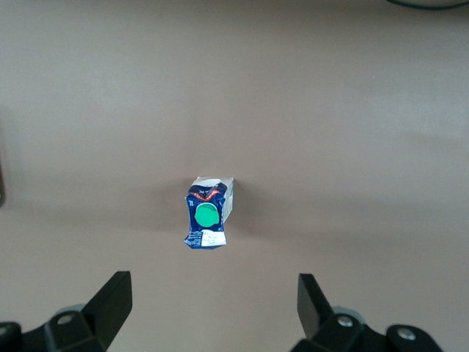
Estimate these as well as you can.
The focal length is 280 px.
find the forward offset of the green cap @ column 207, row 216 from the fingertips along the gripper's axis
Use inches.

~10 in

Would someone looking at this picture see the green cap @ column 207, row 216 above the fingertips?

yes

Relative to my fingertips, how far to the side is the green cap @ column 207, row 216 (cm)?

3 cm left

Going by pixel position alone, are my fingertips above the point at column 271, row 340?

yes

